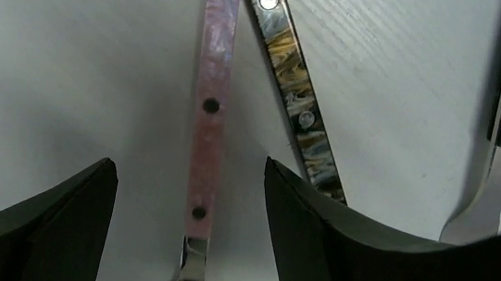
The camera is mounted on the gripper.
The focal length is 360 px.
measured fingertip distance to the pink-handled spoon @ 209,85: 0.037 m
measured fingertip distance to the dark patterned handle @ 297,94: 0.052 m
